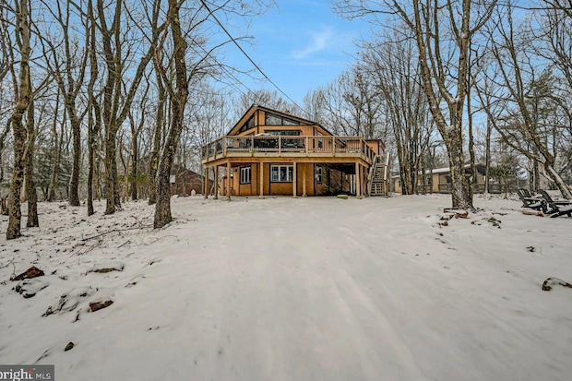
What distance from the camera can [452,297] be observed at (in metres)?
2.61

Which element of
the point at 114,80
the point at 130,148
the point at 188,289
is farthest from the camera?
the point at 130,148

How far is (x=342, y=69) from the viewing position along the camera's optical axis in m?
22.7

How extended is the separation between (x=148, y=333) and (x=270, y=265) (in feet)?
5.54

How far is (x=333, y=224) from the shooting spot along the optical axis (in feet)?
19.9

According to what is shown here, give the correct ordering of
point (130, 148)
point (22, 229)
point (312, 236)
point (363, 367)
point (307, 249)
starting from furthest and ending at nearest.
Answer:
point (130, 148) → point (22, 229) → point (312, 236) → point (307, 249) → point (363, 367)

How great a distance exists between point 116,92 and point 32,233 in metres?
6.10

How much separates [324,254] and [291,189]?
1295cm

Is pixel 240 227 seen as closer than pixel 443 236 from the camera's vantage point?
No

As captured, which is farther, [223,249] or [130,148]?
[130,148]

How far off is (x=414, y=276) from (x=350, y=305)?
3.67ft

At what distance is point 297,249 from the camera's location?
13.6 feet

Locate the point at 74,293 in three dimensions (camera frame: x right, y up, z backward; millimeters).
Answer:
(-2536, -1237, -2991)

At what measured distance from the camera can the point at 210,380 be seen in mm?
1693

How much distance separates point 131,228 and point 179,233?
2025 millimetres

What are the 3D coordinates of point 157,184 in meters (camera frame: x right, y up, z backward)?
(-3.36, 0.17, -6.51)

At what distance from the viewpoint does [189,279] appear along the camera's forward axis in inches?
124

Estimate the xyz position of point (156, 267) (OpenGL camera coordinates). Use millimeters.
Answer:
(-1877, -1121, -3614)

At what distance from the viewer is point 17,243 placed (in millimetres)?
5816

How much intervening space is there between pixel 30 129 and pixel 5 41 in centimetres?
448

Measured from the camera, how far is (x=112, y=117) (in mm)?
9890

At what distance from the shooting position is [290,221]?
6544mm
